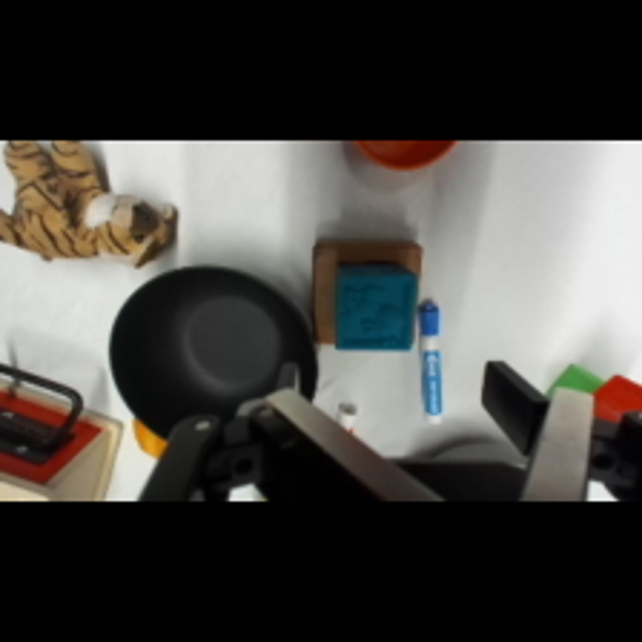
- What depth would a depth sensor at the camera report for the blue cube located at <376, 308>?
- 0.246 meters
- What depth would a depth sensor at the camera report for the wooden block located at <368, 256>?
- 0.283 meters
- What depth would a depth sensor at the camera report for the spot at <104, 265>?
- 0.329 meters
